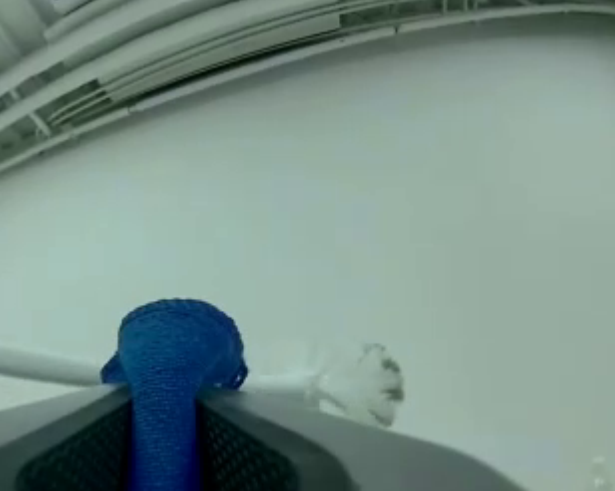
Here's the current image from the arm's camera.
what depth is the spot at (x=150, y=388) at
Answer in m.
0.086 m.
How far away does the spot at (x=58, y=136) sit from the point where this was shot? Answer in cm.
Maybe 118.7 cm.
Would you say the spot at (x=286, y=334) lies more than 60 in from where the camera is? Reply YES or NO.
NO
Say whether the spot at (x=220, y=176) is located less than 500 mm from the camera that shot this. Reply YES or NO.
NO
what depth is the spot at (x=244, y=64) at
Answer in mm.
The spot at (x=244, y=64) sits about 1295 mm away.
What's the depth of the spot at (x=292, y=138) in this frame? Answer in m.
1.144 m, roughly.
